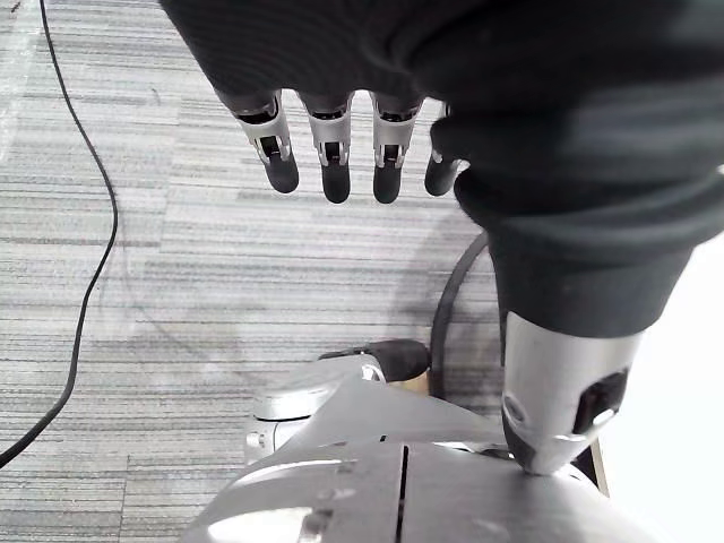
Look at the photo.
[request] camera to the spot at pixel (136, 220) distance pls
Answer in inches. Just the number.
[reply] 23.3
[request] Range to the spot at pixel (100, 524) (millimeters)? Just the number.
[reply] 497
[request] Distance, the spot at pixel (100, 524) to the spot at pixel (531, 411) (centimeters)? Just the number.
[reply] 68.4
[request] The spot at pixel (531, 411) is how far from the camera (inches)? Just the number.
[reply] 3.2
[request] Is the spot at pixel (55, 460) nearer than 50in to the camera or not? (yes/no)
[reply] yes
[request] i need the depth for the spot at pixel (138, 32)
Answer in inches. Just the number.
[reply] 26.7
